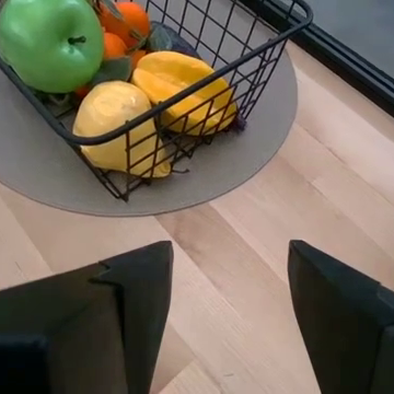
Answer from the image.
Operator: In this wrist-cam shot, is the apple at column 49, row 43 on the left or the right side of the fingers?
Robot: left
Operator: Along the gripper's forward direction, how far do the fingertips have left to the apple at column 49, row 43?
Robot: 19.4 cm
